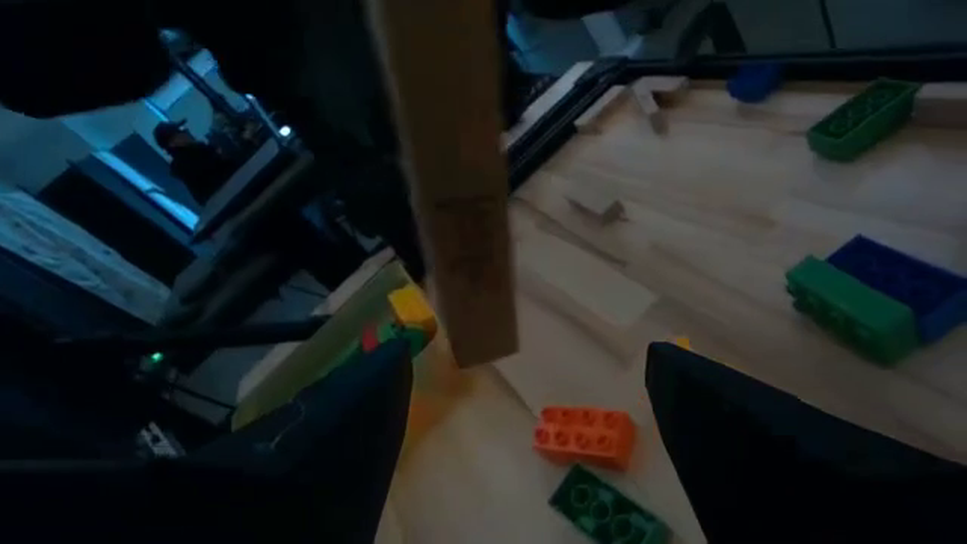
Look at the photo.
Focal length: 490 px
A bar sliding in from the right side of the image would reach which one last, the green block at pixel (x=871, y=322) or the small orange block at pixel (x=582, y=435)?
the small orange block

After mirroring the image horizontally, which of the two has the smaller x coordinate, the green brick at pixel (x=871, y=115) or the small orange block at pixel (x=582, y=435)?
the green brick

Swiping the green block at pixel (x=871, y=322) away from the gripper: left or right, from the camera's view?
right

